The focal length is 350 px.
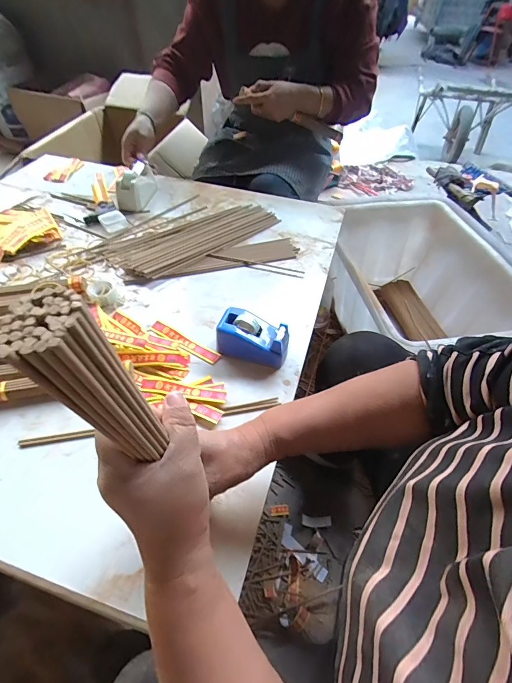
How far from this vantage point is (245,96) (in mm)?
812

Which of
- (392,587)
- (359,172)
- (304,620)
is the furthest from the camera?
(359,172)

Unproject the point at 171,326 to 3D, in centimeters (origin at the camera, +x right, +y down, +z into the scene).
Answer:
(-13.1, -2.4, 53.6)

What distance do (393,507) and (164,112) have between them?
1.031 meters

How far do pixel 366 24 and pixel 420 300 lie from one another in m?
0.729

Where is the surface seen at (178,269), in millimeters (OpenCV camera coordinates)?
(-138, -129, 619)

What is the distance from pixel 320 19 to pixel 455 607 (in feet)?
3.418

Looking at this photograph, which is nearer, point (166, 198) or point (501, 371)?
point (501, 371)

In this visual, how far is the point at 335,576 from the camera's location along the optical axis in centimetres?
69.7

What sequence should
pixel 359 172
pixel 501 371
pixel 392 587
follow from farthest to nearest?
pixel 359 172
pixel 501 371
pixel 392 587

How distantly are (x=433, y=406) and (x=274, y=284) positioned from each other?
37.0 cm

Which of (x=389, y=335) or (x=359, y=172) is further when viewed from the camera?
(x=359, y=172)

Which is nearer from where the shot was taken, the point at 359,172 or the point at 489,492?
the point at 489,492

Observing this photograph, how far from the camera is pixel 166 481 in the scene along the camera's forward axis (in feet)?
0.682

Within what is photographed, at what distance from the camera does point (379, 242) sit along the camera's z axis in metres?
1.086

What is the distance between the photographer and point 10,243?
2.039 ft

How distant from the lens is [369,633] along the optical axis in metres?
0.203

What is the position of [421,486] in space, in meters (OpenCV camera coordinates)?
(0.114, 0.100, 0.239)

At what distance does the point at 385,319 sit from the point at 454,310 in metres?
0.381

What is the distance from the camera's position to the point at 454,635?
0.179 m

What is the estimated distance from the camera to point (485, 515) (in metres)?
0.195

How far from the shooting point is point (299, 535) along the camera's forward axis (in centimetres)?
74.2

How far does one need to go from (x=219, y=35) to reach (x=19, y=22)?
1488mm
